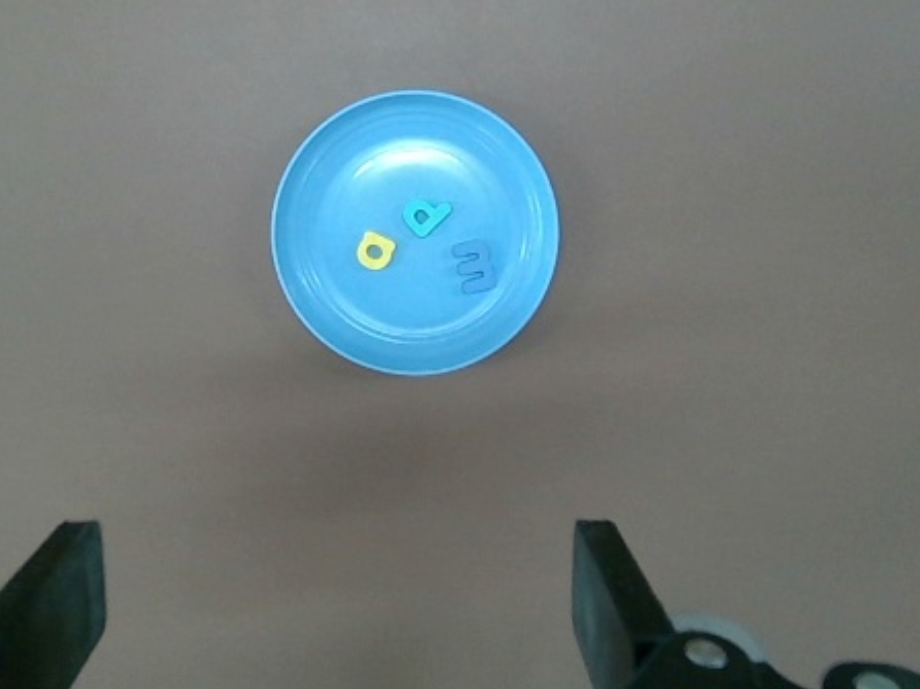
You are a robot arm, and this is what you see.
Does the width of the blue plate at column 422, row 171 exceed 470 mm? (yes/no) No
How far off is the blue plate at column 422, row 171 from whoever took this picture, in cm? 56.3
